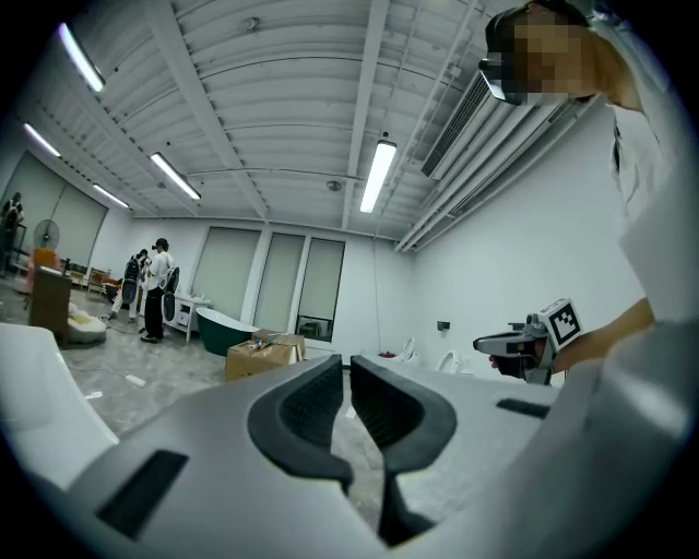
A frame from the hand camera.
1. Any idea how far the point at [380, 334] is from the point at [413, 197]? Answer in m. A rough figure will do.
2.6
2. Report the point-to-point distance between the point at [426, 234] and the point at [259, 325]. Answer in m. A rough figure will do.
4.0
3. Length of the straight line joining the point at [222, 298] and the point at [407, 247]? Answer in m. A rough figure will do.
4.2
